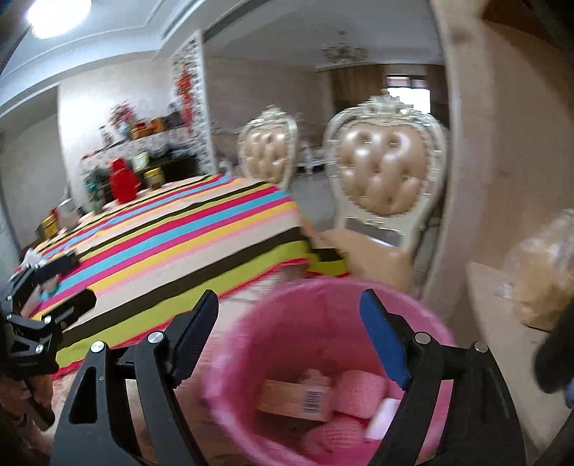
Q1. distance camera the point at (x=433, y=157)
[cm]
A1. about 64.0 centimeters

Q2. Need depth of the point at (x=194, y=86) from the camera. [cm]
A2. about 211.6 centimeters

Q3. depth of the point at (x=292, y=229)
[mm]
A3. about 452 millimeters

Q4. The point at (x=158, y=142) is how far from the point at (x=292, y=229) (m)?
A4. about 2.860 meters

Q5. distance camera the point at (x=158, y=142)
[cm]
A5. about 236.3 centimeters

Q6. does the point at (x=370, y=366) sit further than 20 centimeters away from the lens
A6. yes

